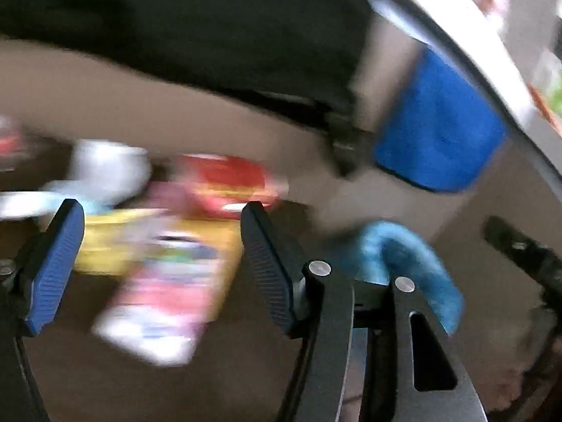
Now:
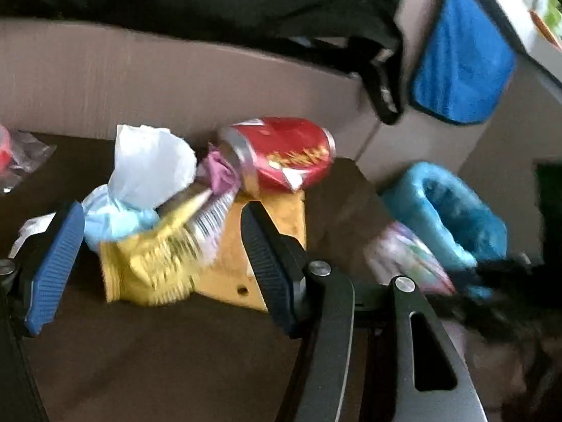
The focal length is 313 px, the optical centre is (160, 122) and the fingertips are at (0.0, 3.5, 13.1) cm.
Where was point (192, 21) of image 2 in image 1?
[166, 66]
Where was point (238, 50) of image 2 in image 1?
[206, 94]
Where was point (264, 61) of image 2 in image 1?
[228, 106]
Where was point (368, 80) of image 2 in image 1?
[331, 136]
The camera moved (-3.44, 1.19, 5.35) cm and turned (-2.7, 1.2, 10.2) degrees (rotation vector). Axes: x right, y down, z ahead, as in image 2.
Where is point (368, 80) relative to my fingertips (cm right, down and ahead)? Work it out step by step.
Same point in image 1: (331, 136)
Lens distortion: too large to triangulate
Depth ≈ 26.8 cm
Right of the camera ≈ 21.4 cm
Down from the camera ≈ -4.3 cm
Offset = (right, down, depth) - fingertips = (21.4, -4.3, 26.8) - (0.0, 3.5, 13.1) = (21.4, -7.8, 13.7) cm
Between the fingers? no
